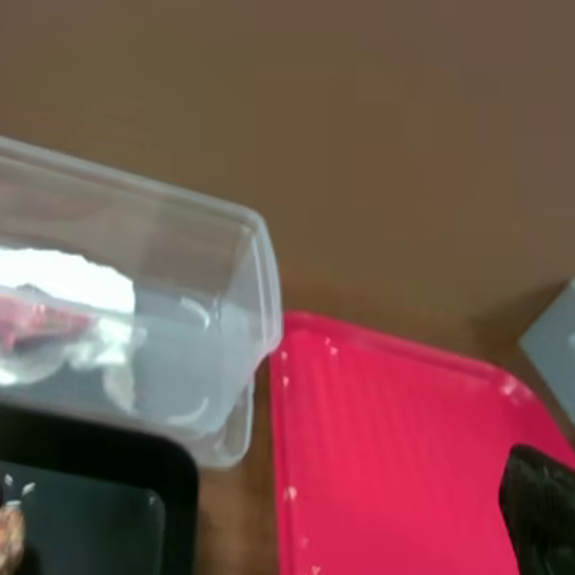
> Measured only along the gripper's pointing direction, how far away from the fingertips is the red tray located at 401,417?
11.5 inches
> Please report the left/right offset of the red tray located at 401,417 from the gripper.
right by 5.1 inches
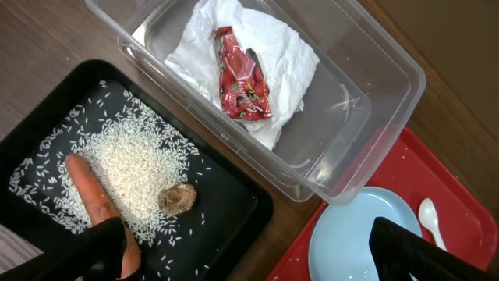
> Measured only along the gripper's pointing direction, how far away from the fingertips is the red tray located at 411,172?
10.4 inches
> Please report the left/right offset of the red tray located at 411,172 from the gripper.
right by 10.0 inches
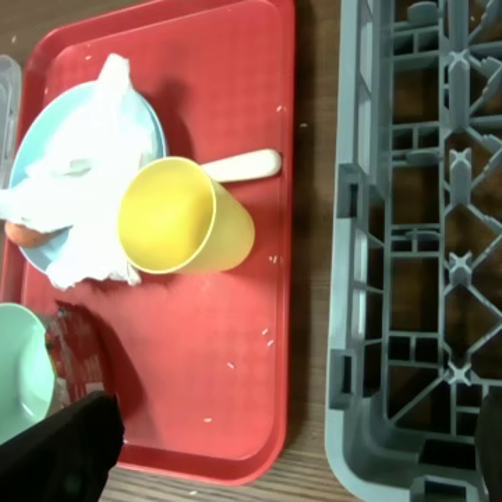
> Measured only along the gripper's pointing direction, how far away from the fingertips is the pale blue plate located at 71,99?
14.8 inches
> Please report the left/right offset of the pale blue plate located at 71,99 from the gripper.
left by 8.5 inches
